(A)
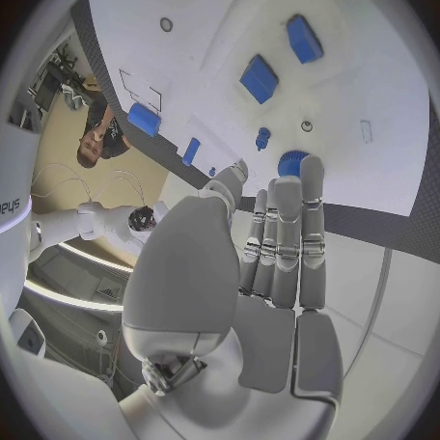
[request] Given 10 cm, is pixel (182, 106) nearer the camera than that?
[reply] No
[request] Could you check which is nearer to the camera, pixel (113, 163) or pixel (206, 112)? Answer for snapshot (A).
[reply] Pixel (206, 112)
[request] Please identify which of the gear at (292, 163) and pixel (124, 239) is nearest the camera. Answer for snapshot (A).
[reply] The gear at (292, 163)
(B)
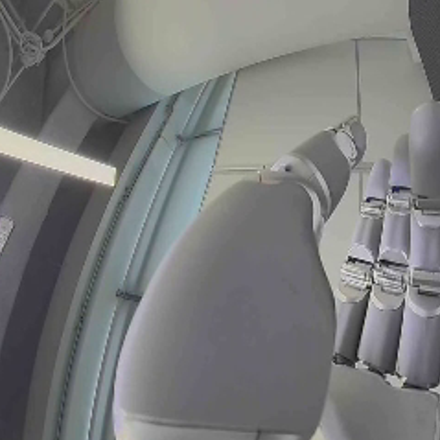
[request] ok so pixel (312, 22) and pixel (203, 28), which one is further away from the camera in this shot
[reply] Pixel (203, 28)
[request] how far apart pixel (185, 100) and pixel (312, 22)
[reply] Approx. 144 cm
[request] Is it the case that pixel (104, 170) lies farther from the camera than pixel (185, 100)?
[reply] No
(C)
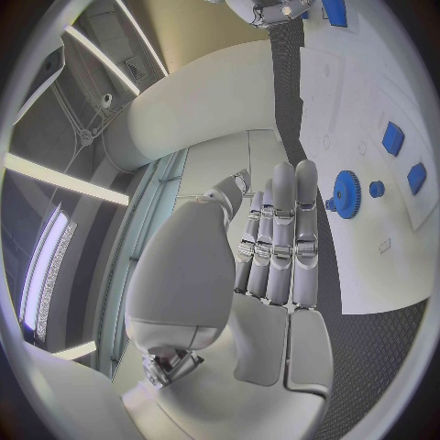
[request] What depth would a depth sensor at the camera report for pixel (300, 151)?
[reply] Approx. 33 cm
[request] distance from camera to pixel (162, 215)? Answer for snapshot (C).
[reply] Approx. 159 cm
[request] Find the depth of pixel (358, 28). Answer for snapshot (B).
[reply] Approx. 99 cm
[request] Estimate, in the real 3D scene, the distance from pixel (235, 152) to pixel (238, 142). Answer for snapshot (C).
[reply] Approx. 14 cm
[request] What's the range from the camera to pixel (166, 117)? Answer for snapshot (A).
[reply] Approx. 19 cm
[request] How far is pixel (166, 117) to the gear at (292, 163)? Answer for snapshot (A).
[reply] Approx. 21 cm
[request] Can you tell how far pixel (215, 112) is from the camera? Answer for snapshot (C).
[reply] Approx. 104 cm
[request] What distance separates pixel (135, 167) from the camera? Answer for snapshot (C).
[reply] Approx. 160 cm
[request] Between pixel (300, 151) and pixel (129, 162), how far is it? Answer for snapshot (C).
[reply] Approx. 209 cm
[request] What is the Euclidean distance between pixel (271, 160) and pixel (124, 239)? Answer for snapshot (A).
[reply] Approx. 37 cm
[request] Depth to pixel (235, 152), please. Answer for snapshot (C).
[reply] Approx. 129 cm
